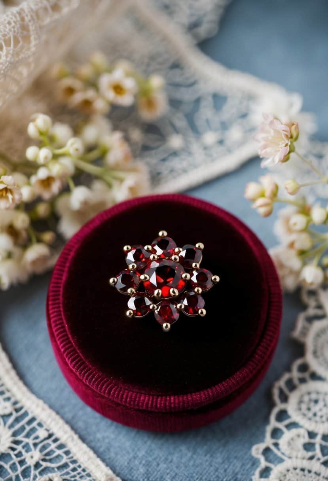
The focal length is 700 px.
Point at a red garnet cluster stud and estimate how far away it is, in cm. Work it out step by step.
Location: (164, 280)
Edge pixels: (111, 277), (218, 281)
Size in pixels = sqrt((218 - 111)**2 + (281 - 277)**2) = 107 px
True size ~ 2.2 cm
Distance from the camera = focal length * true size / size in pixels = 700 * 2.2 / 107 = 14.4 cm
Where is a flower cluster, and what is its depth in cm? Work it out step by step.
Location: (110, 87)
Edge pixels: (54, 74), (166, 98)
Size in pixels = sqrt((166 - 54)**2 + (98 - 74)**2) = 115 px
True size ~ 3.0 cm
Distance from the camera = focal length * true size / size in pixels = 700 * 3.0 / 115 = 18.3 cm
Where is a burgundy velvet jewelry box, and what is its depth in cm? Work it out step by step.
Location: (141, 346)
Edge pixels: (51, 333), (280, 304)
Size in pixels = sqrt((280 - 51)**2 + (333 - 304)**2) = 231 px
True size ~ 4.9 cm
Distance from the camera = focal length * true size / size in pixels = 700 * 4.9 / 231 = 14.8 cm
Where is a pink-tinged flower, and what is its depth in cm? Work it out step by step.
Location: (273, 140)
Edge pixels: (271, 114), (274, 164)
Size in pixels = sqrt((274 - 271)**2 + (164 - 114)**2) = 50 px
True size ~ 1.1 cm
Distance from the camera = focal length * true size / size in pixels = 700 * 1.1 / 50 = 15.4 cm
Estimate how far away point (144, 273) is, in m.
0.15
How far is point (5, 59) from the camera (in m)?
0.15
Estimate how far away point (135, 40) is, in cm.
21.1
